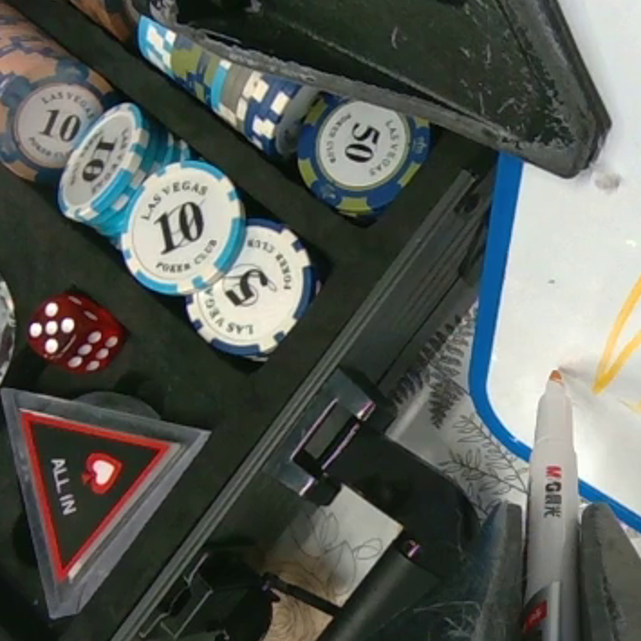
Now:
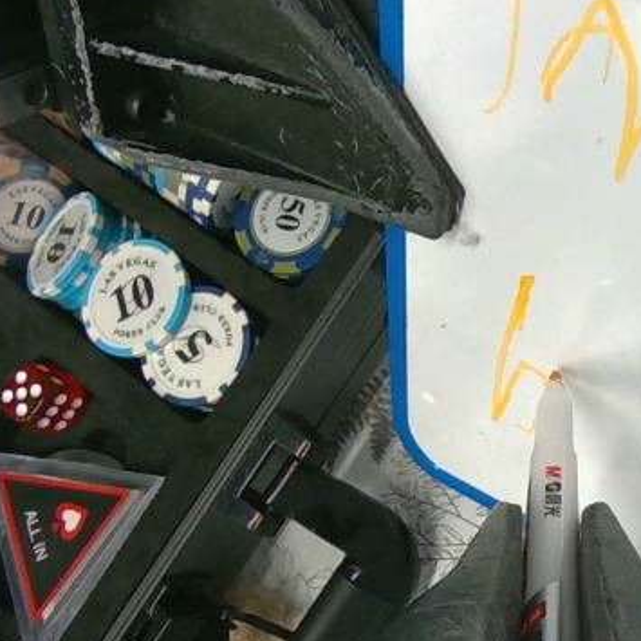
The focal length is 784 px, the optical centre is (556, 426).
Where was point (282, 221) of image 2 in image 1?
[353, 150]
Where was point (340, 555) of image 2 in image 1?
[395, 527]
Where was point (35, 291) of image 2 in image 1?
[68, 212]
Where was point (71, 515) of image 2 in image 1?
[103, 467]
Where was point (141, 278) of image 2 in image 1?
[190, 206]
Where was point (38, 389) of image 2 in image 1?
[71, 323]
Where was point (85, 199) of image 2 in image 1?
[128, 111]
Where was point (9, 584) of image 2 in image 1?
[33, 537]
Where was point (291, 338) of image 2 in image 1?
[359, 285]
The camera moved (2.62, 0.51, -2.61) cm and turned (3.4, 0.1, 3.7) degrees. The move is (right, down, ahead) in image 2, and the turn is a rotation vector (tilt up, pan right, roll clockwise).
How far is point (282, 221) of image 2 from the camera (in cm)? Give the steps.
In image 1: (353, 150)
Lens distortion: small
Corrected for the turn = (353, 150) rotated by (-3.4, -0.1, -3.7) degrees = (340, 214)
Parallax in x = 340 - 282 = 58 px
Pixels from centre = 340 - 556 = -216 px
Depth = (focal length * move right - pixels from centre * move ahead) / parallax = (784 * 2.62 - (-216) * (-2.61)) / 58 = (2054.08 - 563.76) / 58 = 1490.32 / 58 = 25.7 cm
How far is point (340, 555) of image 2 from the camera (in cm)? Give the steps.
In image 1: (395, 527)
Lens distortion: small
Corrected for the turn = (395, 527) rotated by (-3.4, -0.1, -3.7) degrees = (400, 585)
Parallax in x = 400 - 340 = 60 px
Pixels from centre = 400 - 556 = -156 px
Depth = (focal length * move right - pixels from centre * move ahead) / parallax = (784 * 2.62 - (-156) * (-2.61)) / 60 = (2054.08 - 407.16) / 60 = 1646.92 / 60 = 27.4 cm
